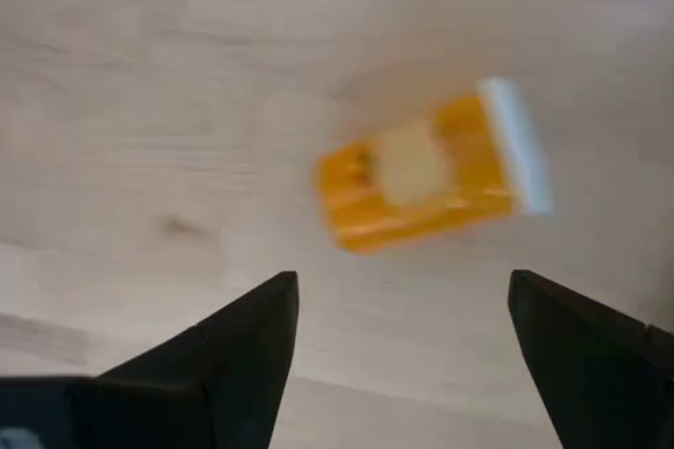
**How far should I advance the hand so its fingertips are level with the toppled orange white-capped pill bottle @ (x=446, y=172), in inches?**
About 1.0 in along the axis.

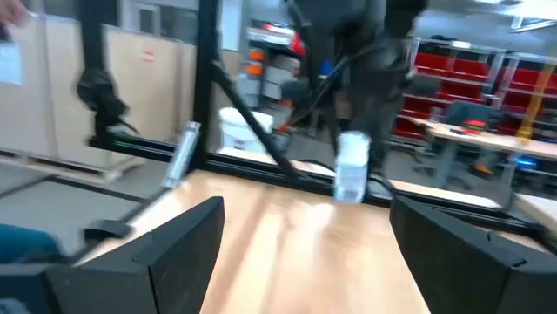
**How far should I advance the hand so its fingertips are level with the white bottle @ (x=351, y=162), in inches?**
About 9.0 in along the axis.

